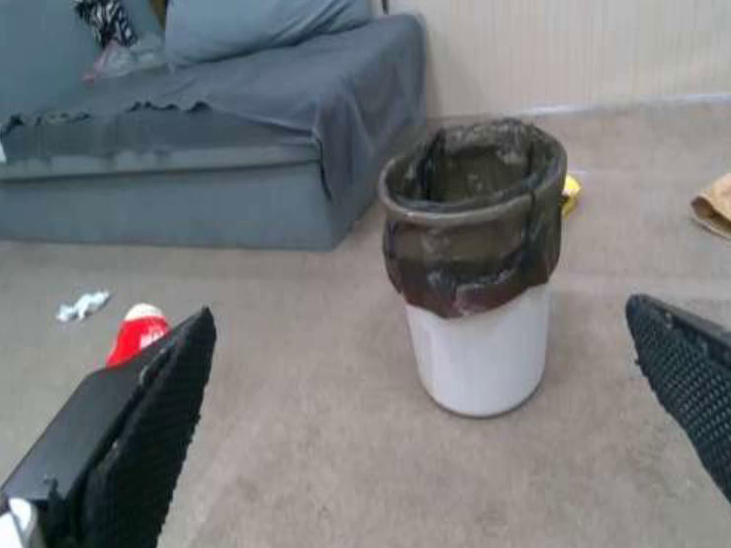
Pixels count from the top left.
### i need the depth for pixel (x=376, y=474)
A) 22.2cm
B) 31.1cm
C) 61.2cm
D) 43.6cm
C) 61.2cm

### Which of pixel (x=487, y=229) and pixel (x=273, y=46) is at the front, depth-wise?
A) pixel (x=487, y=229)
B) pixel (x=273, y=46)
A) pixel (x=487, y=229)

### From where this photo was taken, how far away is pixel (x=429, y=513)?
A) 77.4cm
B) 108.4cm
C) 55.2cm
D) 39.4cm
C) 55.2cm

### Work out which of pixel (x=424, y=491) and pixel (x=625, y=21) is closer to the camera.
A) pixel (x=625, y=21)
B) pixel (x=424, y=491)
B) pixel (x=424, y=491)

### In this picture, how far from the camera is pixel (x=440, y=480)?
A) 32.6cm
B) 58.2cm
B) 58.2cm

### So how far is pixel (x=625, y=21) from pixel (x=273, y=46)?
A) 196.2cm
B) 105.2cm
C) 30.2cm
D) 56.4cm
B) 105.2cm

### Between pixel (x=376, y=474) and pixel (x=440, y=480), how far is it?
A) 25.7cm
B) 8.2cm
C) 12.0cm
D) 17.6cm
B) 8.2cm

